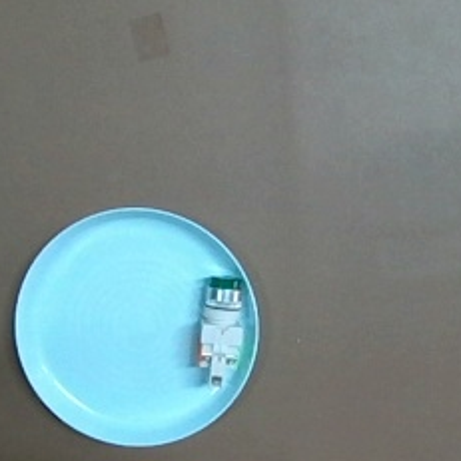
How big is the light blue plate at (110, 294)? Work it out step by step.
True size ≈ 18.4 cm
Edge pixels: (16, 327), (258, 327)
Size in pixels = 258 - 16 = 242 px
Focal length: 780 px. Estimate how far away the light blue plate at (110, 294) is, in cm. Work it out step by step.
Depth = focal length · true size / size in pixels = 780 · 18.4 / 242 = 59.3 cm
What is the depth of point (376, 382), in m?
0.61
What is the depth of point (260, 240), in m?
0.59
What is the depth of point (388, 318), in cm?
60.1
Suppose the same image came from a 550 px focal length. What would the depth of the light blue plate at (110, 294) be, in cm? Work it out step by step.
Depth = focal length · true size / size in pixels = 550 · 18.4 / 242 = 41.8 cm
